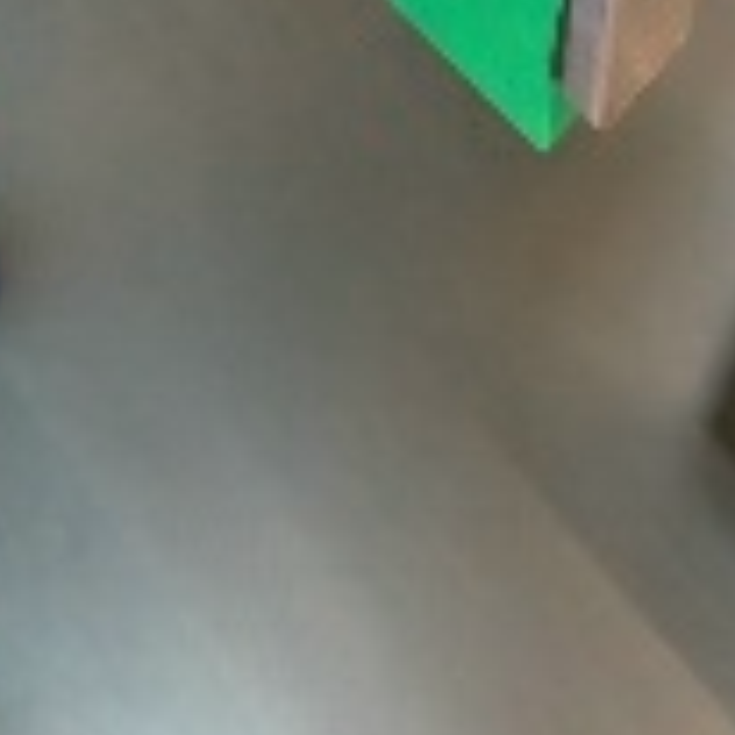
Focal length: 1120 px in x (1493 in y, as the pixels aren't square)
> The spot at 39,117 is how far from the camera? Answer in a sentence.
The spot at 39,117 sits 23.0 centimeters from the camera.
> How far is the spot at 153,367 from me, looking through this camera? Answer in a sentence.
The z-distance from the camera to the spot at 153,367 is 21.0 centimeters.
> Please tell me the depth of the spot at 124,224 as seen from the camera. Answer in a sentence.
The camera depth at the spot at 124,224 is 22.1 centimeters.
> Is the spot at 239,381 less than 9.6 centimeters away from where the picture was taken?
No
